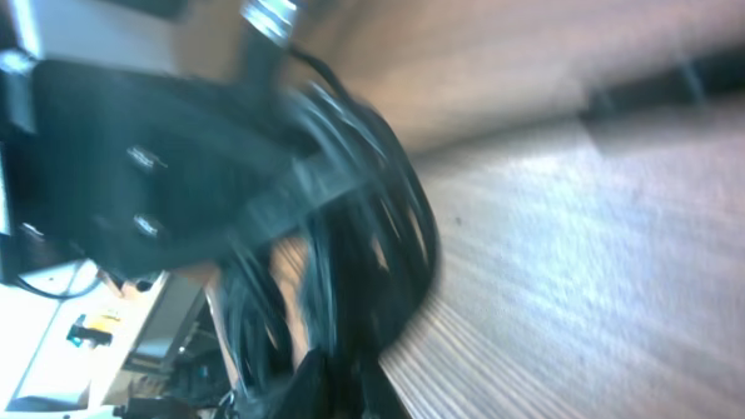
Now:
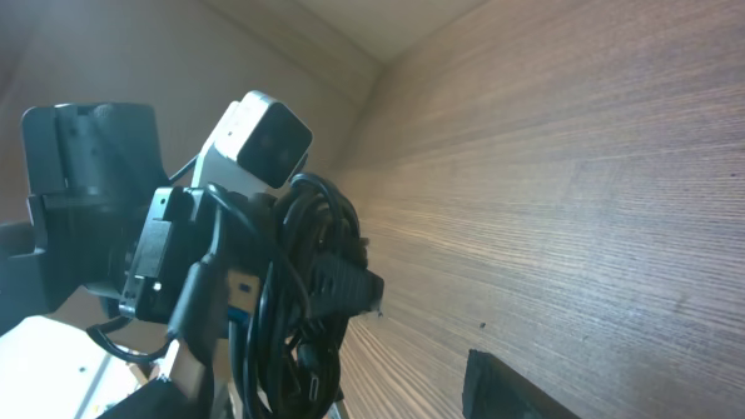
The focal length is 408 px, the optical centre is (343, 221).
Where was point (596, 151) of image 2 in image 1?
[584, 58]
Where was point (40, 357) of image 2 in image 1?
hidden
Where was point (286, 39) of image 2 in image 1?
out of view
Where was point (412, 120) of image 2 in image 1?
[403, 29]
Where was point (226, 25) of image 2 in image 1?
out of view
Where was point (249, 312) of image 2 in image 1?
moved
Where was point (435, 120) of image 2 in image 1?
[427, 29]
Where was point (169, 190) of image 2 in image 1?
moved
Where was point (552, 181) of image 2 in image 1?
[538, 88]
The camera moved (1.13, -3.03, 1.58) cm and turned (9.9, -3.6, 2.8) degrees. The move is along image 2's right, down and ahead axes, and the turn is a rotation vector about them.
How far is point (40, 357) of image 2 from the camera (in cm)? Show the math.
Match in image 1: hidden, so can't triangulate
Depth by eye ≈ 208.2 cm
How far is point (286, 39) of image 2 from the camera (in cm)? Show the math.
Match in image 1: out of view, so can't triangulate
Depth by eye ≈ 84.7 cm
